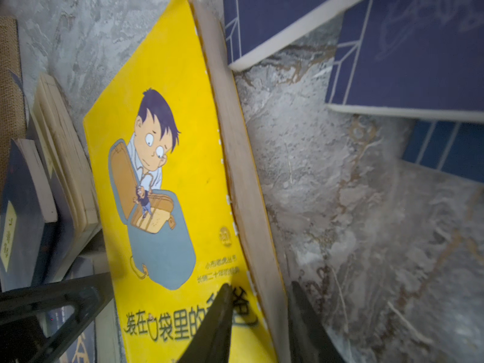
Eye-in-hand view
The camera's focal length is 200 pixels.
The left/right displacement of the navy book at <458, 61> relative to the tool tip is 5 centimeters right.
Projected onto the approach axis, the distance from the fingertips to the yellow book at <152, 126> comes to 6 centimeters.
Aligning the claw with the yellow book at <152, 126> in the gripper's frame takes 7 centimeters left and 6 centimeters up.
